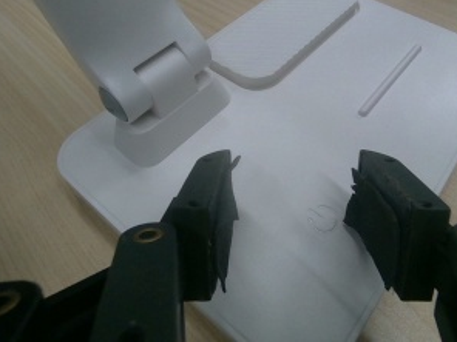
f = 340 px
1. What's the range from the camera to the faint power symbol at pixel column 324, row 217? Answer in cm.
~11.0 cm
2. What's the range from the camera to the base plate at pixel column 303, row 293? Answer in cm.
~9.7 cm
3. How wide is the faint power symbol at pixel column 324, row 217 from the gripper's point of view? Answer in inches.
~0.4 in
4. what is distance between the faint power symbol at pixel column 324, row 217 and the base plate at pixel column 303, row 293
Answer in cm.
~2.5 cm
